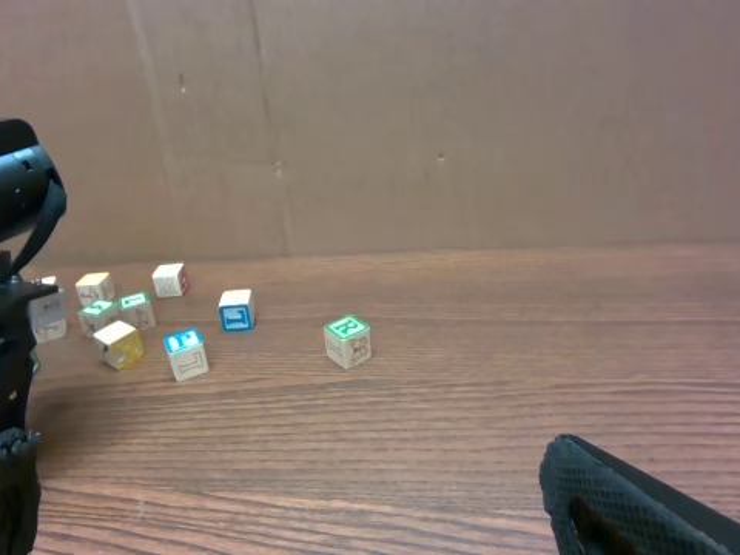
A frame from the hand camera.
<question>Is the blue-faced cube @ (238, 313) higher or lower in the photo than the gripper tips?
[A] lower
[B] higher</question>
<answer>[B]</answer>
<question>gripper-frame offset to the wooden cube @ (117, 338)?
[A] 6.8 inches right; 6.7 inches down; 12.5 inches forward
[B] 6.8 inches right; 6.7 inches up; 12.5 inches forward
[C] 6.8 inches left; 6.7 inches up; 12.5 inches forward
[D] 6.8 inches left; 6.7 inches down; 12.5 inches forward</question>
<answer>[D]</answer>
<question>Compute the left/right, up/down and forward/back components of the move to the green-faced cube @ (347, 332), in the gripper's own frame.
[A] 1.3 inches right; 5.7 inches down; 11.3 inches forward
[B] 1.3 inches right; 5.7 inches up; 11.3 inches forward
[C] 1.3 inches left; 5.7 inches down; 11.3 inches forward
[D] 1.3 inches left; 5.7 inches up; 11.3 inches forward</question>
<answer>[A]</answer>
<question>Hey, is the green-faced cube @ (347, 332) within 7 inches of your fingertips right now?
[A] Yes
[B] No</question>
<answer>[B]</answer>
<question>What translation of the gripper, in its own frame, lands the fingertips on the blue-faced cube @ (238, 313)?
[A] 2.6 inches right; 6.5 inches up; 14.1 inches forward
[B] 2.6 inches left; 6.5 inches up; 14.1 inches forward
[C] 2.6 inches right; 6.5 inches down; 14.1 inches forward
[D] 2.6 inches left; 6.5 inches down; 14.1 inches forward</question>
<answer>[D]</answer>
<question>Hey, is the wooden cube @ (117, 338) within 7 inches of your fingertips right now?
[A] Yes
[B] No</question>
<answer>[B]</answer>
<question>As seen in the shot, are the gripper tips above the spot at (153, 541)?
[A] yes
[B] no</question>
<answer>[A]</answer>
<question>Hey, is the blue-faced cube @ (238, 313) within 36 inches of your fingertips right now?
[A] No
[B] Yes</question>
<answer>[B]</answer>
